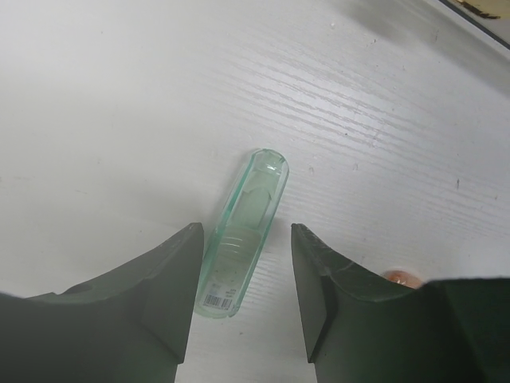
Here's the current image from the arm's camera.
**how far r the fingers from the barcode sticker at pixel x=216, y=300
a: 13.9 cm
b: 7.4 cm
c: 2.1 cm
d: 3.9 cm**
d

